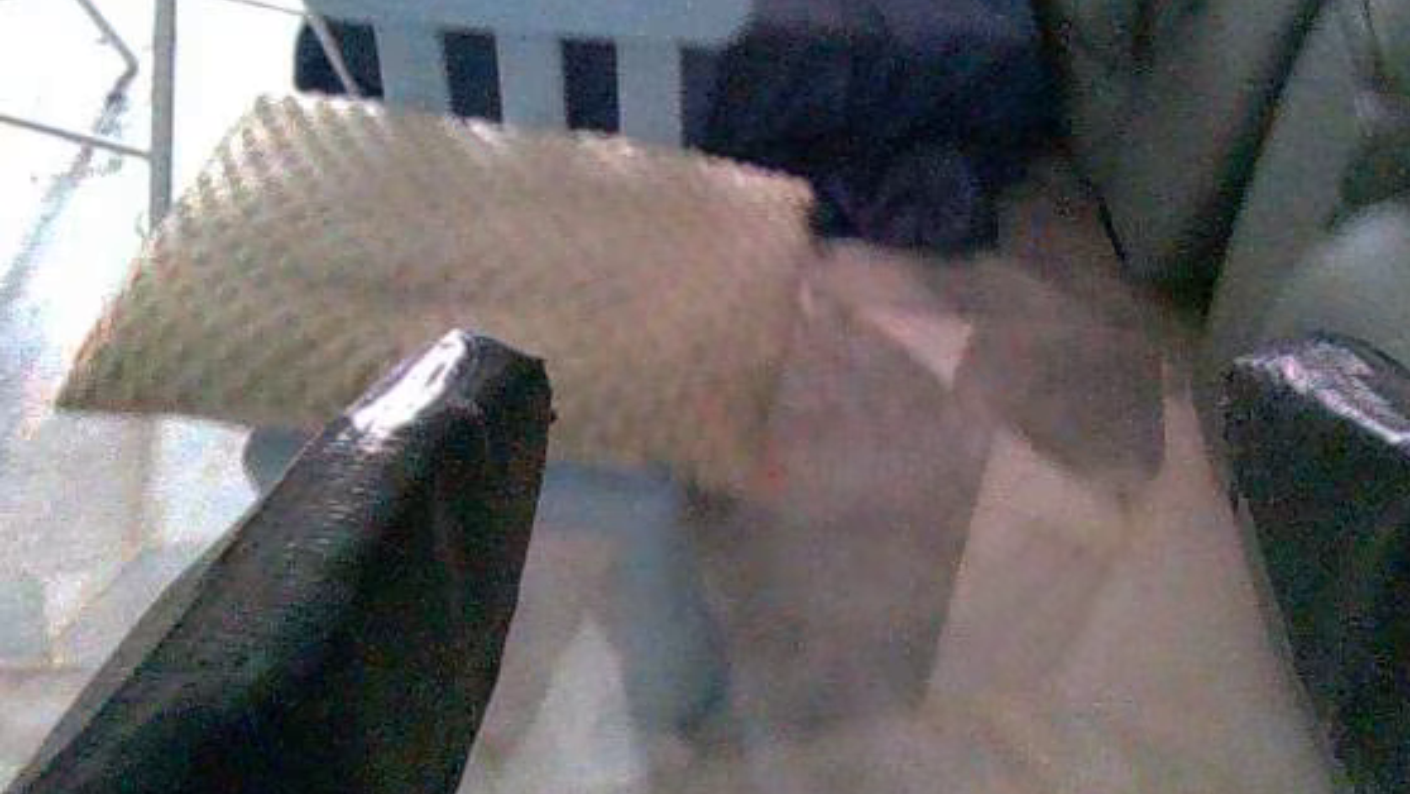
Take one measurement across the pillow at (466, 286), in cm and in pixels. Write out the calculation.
Physical size ≈ 40.7 cm
Endpoints: (147, 246), (788, 327)
Size in pixels = sqrt((788 - 147)^2 + (327 - 246)^2) = 646 px
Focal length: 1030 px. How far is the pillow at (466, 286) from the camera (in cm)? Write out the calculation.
Distance from the camera = focal length * physical size / size in pixels = 1030 * 40.7 / 646 = 64.9 cm
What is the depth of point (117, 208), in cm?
125.2
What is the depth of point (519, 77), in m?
0.766
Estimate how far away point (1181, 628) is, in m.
0.933
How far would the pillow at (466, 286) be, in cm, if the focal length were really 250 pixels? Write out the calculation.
Distance from the camera = focal length * physical size / size in pixels = 250 * 40.7 / 646 = 15.8 cm
